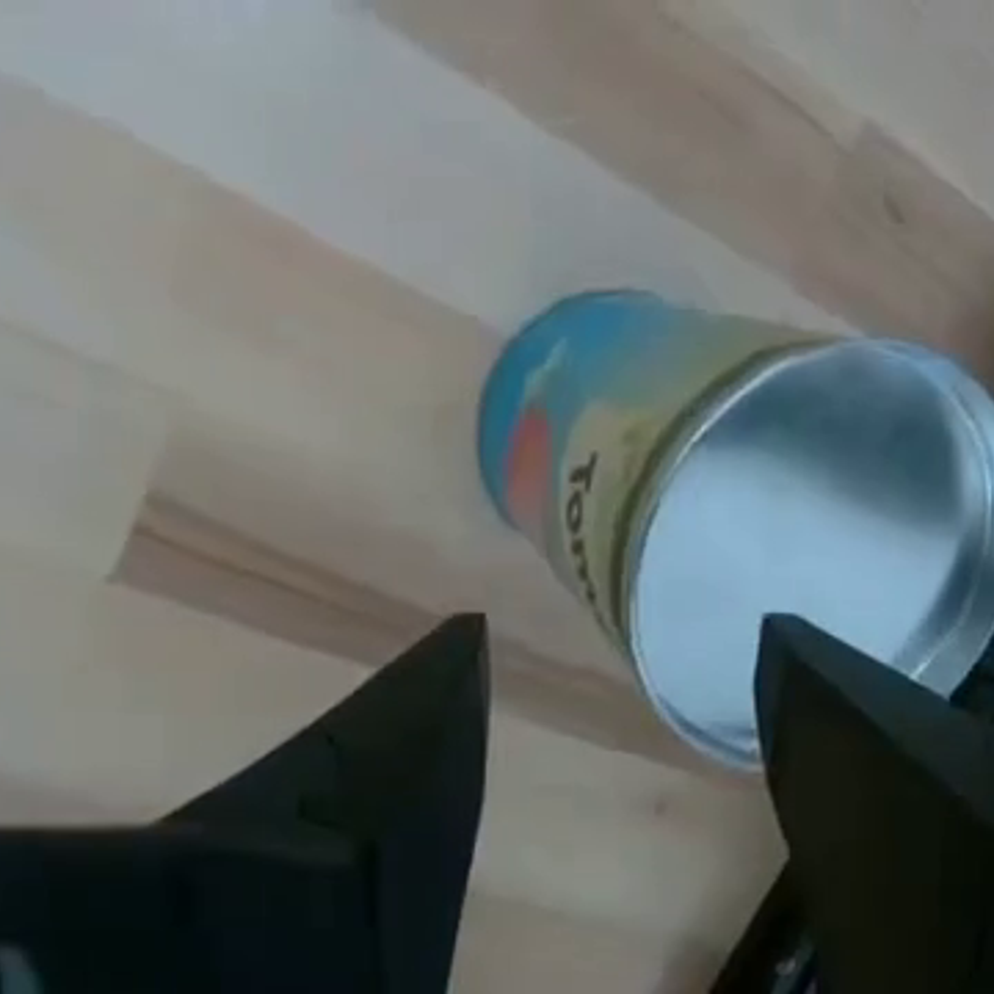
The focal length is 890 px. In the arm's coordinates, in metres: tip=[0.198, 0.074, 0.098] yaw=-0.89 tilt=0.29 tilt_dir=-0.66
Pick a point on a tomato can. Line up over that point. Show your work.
Tomato can: pixel (755, 512)
Where the gripper would land: (583, 590)
Error right in the image: about 0.021 m
Error up in the image: about 0.012 m
Image right, in the arm's axes = (cos(yaw), sin(yaw)) = (cos(-0.89), sin(-0.89)) = (0.629, -0.777)
Image up, in the arm's axes = (-sin(yaw), cos(yaw)) = (0.777, 0.629)
Move = error right * image right + error up * image up = 0.021 * (0.629, -0.777) + 0.012 * (0.777, 0.629) = (0.023, -0.009) m
Goal = tip + move = (0.198, 0.074) + (0.023, -0.009) = (0.221, 0.065) m
Distance to move = sqrt(0.023^2 + (-0.009)^2) = 0.025 m
Lined up to begin with (within 0.02 m)? 0.025 >= 0.02, so no
